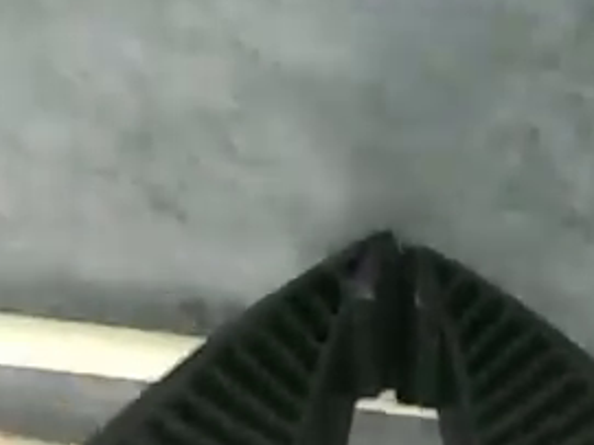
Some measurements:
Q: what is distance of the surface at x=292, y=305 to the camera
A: 11.2 centimeters.
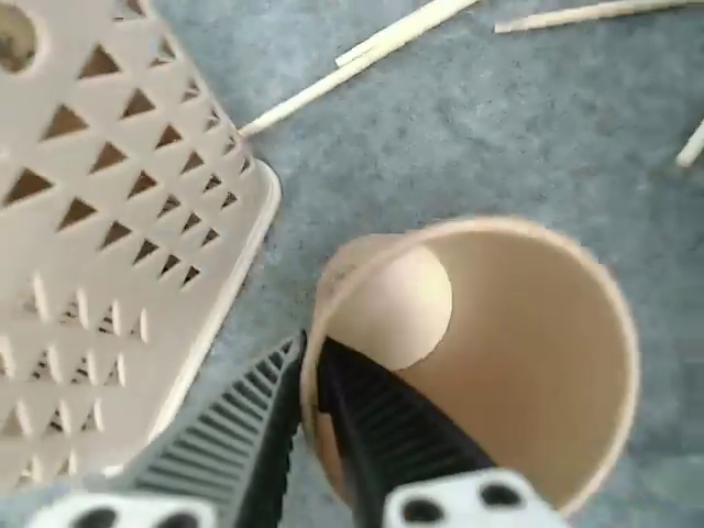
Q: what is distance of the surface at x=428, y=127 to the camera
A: 21.2 centimeters.
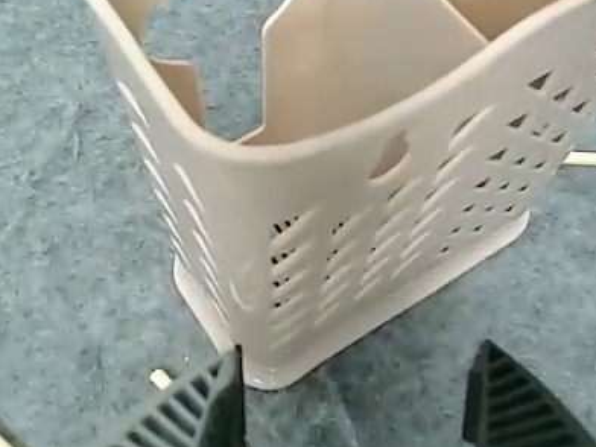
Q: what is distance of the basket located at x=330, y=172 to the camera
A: 12.7 centimeters.
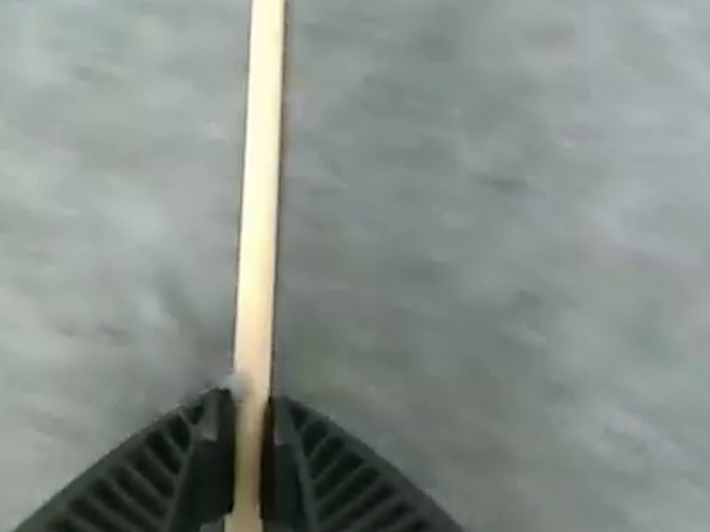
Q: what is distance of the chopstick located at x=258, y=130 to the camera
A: 14.7 centimeters.
